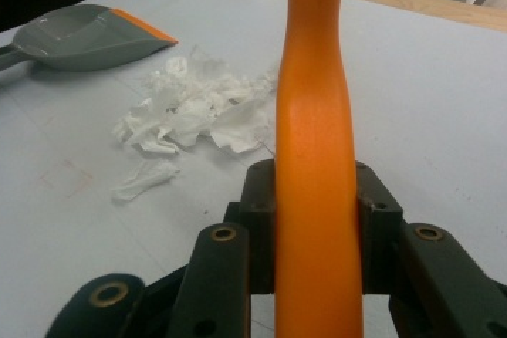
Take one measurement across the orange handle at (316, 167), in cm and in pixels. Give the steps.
Actual size ≈ 2.2 cm
Edges: (276, 167), (354, 167)
Apparent size = 354 − 276 = 78 px
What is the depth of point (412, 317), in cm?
6.6
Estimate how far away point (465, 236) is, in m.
0.186
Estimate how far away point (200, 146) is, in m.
0.260
